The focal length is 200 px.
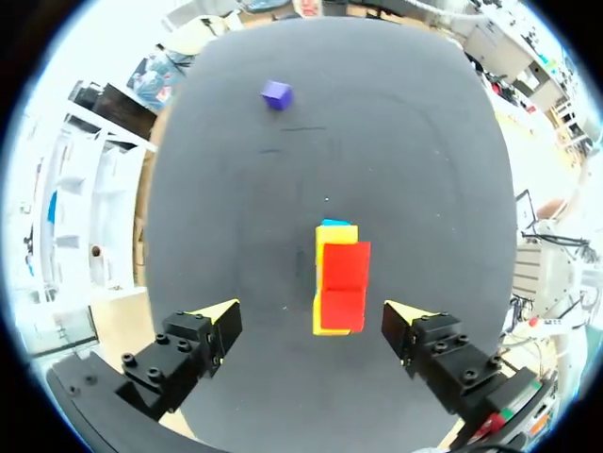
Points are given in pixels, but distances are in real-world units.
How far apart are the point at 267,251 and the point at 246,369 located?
0.198 m

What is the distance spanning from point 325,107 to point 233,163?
15.8cm

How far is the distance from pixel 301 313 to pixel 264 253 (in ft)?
0.302

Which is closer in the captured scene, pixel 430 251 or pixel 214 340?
pixel 214 340

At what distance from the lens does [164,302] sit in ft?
0.874

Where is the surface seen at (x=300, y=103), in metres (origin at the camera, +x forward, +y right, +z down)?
(0.254, -0.016, -0.191)

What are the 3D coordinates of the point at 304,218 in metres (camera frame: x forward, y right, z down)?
(0.246, -0.007, -0.015)

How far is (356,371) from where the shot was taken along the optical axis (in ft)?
0.751

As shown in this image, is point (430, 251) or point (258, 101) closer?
point (430, 251)

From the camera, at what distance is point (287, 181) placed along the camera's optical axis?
25.1 centimetres

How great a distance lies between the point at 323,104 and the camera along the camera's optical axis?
0.250m

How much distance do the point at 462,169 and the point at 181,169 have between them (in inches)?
17.67

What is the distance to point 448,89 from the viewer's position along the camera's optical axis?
22.9cm

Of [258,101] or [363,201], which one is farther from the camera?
[258,101]

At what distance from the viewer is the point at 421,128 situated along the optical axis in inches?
9.19

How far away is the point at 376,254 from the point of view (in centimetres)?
23.5

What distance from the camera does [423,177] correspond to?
23.1 cm

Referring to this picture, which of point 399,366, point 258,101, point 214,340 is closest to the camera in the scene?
point 214,340

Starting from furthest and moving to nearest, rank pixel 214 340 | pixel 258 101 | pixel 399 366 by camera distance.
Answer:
1. pixel 258 101
2. pixel 399 366
3. pixel 214 340

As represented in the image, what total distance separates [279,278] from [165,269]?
209mm

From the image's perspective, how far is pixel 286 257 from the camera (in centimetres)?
24.7

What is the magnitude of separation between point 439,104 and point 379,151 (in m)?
0.165

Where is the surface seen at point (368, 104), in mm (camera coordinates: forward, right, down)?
(243, 87, -187)
